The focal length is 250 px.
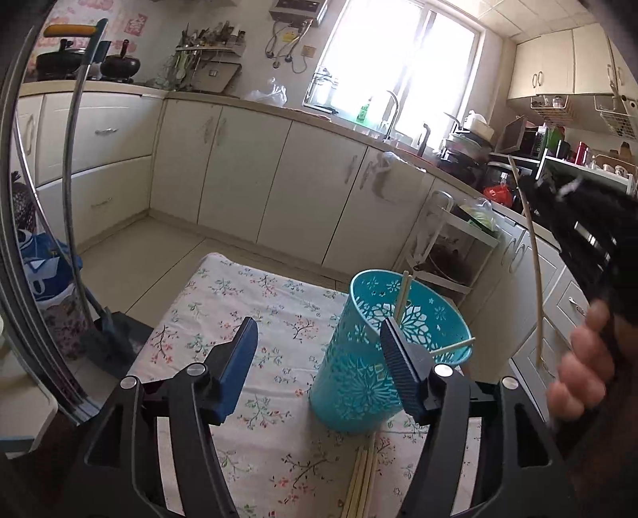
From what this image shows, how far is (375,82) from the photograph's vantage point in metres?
1.381

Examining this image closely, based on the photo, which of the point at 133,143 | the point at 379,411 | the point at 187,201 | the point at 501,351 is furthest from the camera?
the point at 187,201

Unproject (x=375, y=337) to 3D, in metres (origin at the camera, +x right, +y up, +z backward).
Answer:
(0.040, -0.055, -0.163)

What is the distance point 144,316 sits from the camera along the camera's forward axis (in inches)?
28.65

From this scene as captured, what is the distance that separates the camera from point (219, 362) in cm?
7.9

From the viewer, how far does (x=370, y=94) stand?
1.425m

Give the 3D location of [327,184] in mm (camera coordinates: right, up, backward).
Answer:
(46, 358, -1138)

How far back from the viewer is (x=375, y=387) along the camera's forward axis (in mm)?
177

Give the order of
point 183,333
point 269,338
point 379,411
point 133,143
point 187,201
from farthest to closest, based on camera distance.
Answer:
point 187,201
point 133,143
point 269,338
point 183,333
point 379,411

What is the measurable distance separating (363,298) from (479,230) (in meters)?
0.949

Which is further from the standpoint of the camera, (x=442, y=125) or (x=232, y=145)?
(x=442, y=125)

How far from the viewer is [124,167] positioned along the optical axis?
88.3 centimetres

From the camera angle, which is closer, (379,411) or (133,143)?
(379,411)

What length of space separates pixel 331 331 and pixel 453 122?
71.09 inches

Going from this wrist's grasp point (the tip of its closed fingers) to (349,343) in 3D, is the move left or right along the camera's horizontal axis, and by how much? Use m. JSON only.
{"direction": "right", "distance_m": 0.026}

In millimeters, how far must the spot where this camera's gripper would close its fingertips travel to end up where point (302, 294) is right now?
313

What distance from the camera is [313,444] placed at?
8.16 inches

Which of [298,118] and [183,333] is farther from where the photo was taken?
[298,118]

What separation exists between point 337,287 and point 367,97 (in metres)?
1.323

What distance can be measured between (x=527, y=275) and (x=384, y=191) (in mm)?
743

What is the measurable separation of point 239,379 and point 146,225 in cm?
150.3

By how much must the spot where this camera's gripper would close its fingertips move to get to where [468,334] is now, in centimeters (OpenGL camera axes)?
(14.5, -3.8, -6.5)

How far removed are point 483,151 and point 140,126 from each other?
2.019 metres

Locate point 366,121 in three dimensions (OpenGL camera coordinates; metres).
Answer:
(0.341, 0.957, -1.496)

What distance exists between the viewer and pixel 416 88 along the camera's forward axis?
137.7 centimetres

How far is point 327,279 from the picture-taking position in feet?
4.500

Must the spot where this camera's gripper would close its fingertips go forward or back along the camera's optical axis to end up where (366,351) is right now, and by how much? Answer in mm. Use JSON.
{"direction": "forward", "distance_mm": 42}
